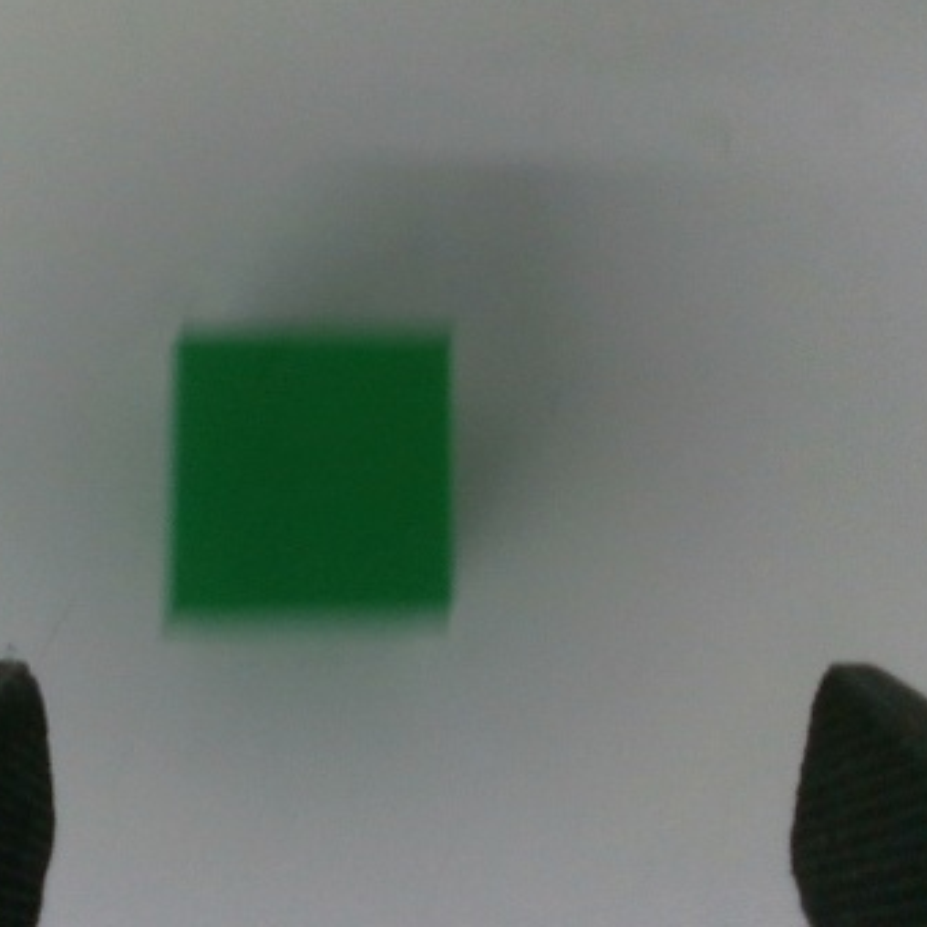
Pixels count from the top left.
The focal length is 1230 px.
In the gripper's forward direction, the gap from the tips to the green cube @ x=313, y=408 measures 0.10 meters.
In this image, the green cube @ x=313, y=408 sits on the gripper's left.
